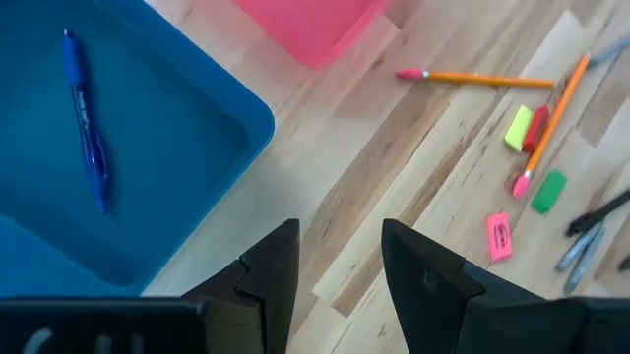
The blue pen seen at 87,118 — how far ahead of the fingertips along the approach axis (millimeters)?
roughly 146 mm
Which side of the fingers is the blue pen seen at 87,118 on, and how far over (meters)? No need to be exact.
0.19 m to the left
